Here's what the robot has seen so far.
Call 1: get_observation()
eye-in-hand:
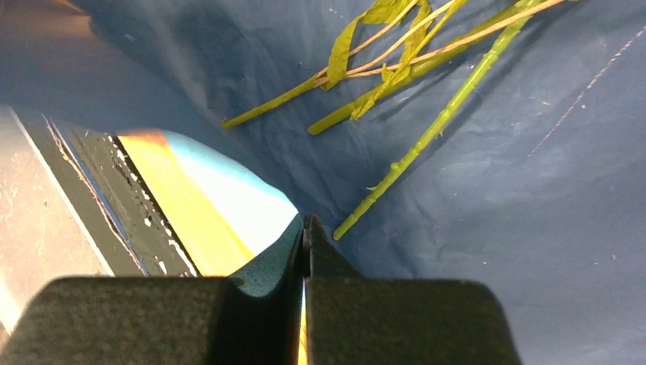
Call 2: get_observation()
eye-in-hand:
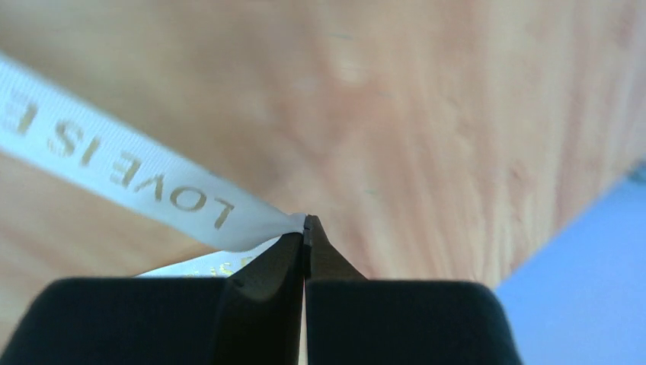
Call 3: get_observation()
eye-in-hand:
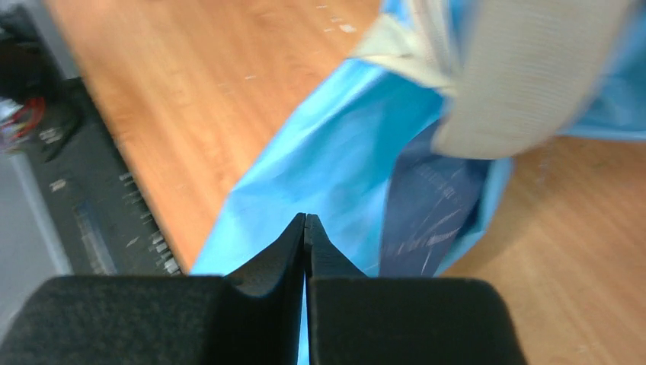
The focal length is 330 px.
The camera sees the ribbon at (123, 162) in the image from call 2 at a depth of one hundred thirty-one millimetres.
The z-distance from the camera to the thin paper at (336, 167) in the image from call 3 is one hundred sixty-five millimetres.
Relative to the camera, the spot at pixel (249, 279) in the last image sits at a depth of seventy-six millimetres.
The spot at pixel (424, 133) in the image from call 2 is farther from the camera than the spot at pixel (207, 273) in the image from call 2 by forty millimetres.
